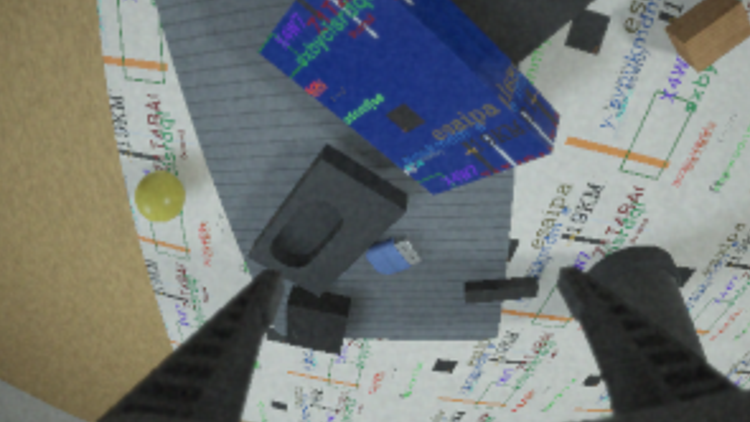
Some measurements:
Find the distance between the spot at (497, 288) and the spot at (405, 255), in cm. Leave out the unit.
8.0

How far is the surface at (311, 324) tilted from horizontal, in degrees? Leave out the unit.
1

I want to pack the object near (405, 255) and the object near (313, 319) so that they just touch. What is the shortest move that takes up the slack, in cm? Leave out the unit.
4.9

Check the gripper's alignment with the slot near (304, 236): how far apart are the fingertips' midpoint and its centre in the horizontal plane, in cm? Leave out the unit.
15.4

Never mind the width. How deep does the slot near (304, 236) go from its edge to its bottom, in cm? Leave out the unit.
1.4

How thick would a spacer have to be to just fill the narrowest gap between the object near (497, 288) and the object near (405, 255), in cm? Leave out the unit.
4.6

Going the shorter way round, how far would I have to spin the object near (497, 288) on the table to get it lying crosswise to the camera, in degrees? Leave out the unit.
12

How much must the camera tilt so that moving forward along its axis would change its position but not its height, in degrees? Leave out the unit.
50

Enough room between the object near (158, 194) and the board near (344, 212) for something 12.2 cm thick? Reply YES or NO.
NO

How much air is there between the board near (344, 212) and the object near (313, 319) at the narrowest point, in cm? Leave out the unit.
1.5

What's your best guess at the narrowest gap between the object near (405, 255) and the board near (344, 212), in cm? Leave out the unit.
0.6

